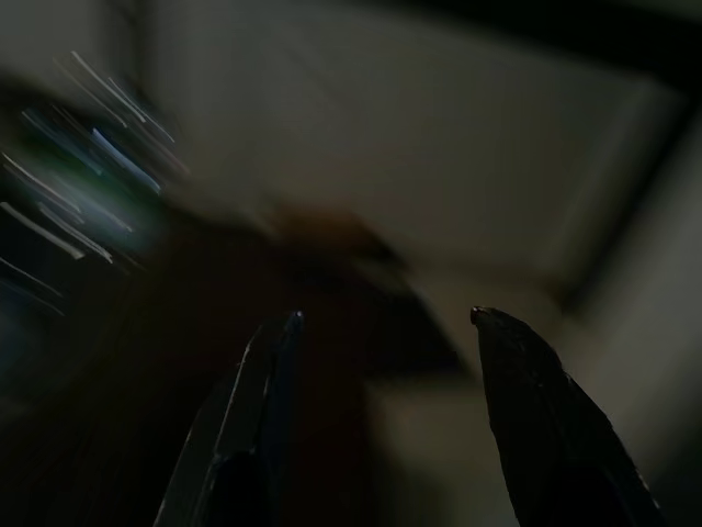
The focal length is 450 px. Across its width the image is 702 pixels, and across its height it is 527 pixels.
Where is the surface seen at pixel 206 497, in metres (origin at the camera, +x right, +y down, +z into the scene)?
(-0.020, 0.034, 0.062)

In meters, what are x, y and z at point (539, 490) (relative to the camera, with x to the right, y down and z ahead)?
(0.032, 0.039, 0.075)

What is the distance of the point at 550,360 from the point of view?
0.08 meters

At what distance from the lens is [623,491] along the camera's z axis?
0.205ft

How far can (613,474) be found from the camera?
6.4 cm

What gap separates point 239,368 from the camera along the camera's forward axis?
81mm

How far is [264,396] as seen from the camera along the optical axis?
0.07 m

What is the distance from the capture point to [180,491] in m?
0.06

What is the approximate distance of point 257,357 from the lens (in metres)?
0.08

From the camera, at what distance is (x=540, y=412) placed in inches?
2.94

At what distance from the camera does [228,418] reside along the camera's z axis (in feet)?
0.24

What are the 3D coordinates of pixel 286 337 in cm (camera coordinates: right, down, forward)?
(-1.3, 1.6, 9.2)
